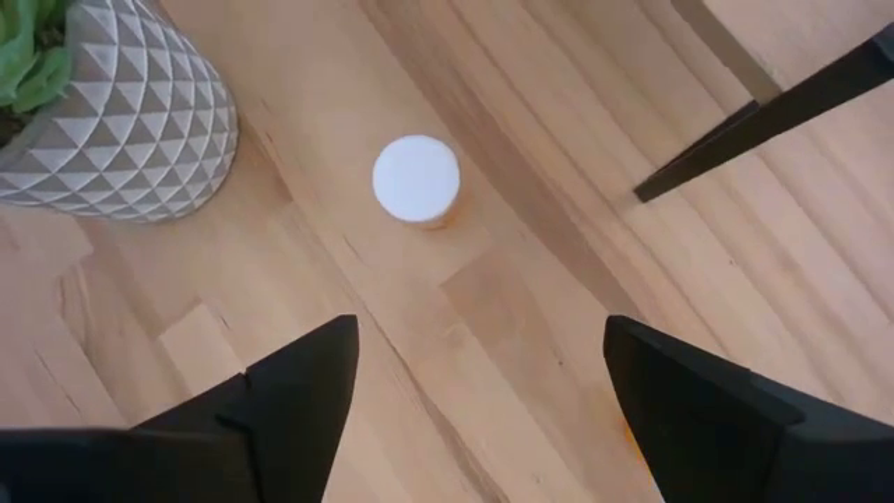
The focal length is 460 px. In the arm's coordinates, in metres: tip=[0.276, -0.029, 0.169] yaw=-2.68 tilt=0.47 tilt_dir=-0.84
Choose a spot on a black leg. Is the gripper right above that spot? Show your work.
Black leg: pixel (861, 70)
Where the gripper would land: (498, 310)
Gap right in the picture ≈ 0.092 m
Gap up in the picture ≈ 0.065 m
Picture right, in the arm's axes = (cos(yaw), sin(yaw)) = (cos(-2.68), sin(-2.68)) = (-0.895, -0.445)
Picture up, in the arm's axes = (-sin(yaw), cos(yaw)) = (0.445, -0.895)
Move = gap right × picture right + gap up × picture up = 0.092 × (-0.895, -0.445) + 0.065 × (0.445, -0.895) = (-0.053, -0.099) m
Goal = tip + move = (0.276, -0.029) + (-0.053, -0.099) = (0.223, -0.128) m
Length of the move = √((-0.053)² + (-0.099)²) = 0.112 m
Lined up (within 0.02 m)? 0.112 ≥ 0.02, so no
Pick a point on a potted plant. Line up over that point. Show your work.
Potted plant: pixel (119, 133)
Where the gripper would land: (498, 310)
Gap right in the picture ≈ -0.180 m
Gap up in the picture ≈ 0.085 m
Picture right, in the arm's axes = (cos(yaw), sin(yaw)) = (cos(-2.68), sin(-2.68)) = (-0.895, -0.445)
Picture up, in the arm's axes = (-sin(yaw), cos(yaw)) = (0.445, -0.895)
Move = gap right × picture right + gap up × picture up = -0.180 × (-0.895, -0.445) + 0.085 × (0.445, -0.895) = (0.199, 0.004) m
Goal = tip + move = (0.276, -0.029) + (0.199, 0.004) = (0.475, -0.025) m
Length of the move = √(0.199² + 0.004²) = 0.199 m
Lined up before the move (within 0.02 m)? 0.199 ≥ 0.02, so no
